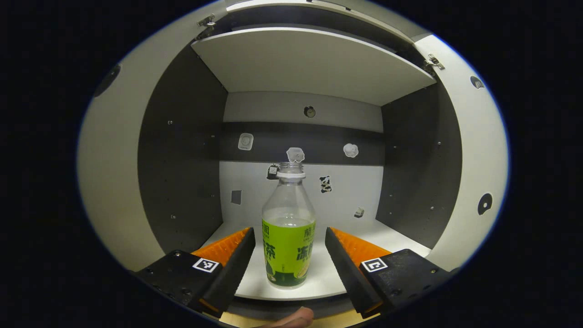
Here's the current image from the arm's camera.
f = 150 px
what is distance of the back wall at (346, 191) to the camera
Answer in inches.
15.3 inches.

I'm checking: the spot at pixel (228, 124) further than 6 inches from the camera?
Yes.

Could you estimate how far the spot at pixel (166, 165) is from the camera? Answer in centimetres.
15.1 centimetres.

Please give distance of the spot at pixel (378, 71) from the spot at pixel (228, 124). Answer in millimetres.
388 millimetres.

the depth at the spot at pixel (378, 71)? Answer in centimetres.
20.0 centimetres.

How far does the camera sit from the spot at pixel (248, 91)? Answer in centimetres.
34.3 centimetres.

